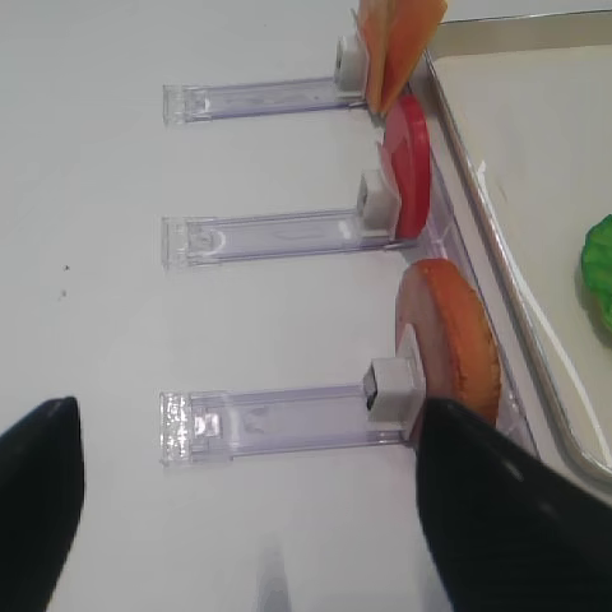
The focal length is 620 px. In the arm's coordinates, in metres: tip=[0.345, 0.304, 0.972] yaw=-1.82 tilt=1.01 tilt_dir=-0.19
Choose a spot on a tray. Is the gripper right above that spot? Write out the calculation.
Tray: pixel (545, 94)
Spot straight below the gripper: (284, 605)
Offset right in the image ≈ 0.208 m
Offset up in the image ≈ 0.337 m
Image right, in the arm's axes = (cos(yaw), sin(yaw)) = (cos(-1.82), sin(-1.82)) = (-0.247, -0.969)
Image up, in the arm's axes = (-sin(yaw), cos(yaw)) = (0.969, -0.247)
Move = offset right × image right + offset up × image up = 0.208 × (-0.247, -0.969) + 0.337 × (0.969, -0.247) = (0.275, -0.285) m
New position = tip + move = (0.345, 0.304) + (0.275, -0.285) = (0.620, 0.019) m
Distance to move = √(0.275² + (-0.285)²) = 0.396 m
Lined up (within 0.02 m)? 0.396 ≥ 0.02, so no
